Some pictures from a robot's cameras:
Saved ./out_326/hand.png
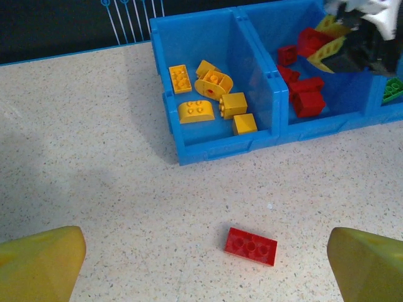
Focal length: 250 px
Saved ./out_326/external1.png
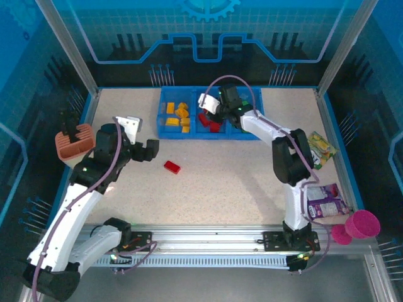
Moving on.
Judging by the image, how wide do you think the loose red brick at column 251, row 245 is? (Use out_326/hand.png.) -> 3.2cm
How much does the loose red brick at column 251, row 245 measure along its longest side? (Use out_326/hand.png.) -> 6.5cm
